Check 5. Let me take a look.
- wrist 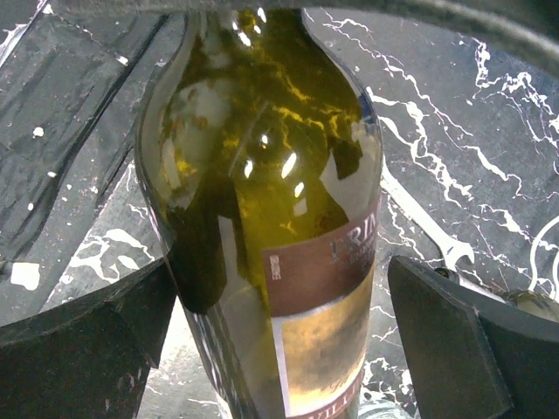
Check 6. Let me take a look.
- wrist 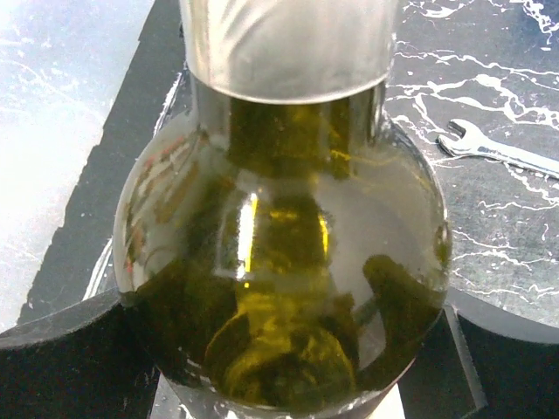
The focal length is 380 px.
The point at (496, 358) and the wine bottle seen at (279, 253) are 42 millimeters apart.
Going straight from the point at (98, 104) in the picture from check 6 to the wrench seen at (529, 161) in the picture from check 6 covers 388 millimeters.
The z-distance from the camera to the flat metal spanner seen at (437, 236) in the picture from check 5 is 359 millimeters.
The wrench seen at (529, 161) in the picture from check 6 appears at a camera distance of 299 millimeters.
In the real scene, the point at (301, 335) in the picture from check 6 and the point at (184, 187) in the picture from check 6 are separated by 35 millimeters, point to point.
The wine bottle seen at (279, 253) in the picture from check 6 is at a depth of 66 millimeters.
